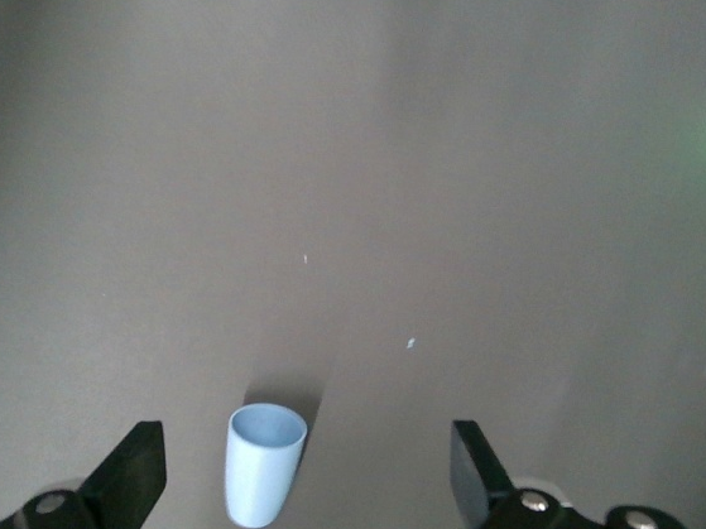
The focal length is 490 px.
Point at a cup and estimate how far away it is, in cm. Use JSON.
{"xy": [267, 433], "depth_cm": 51.4}
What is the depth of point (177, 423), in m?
0.52
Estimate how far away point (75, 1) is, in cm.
44.5
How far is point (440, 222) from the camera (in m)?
0.53
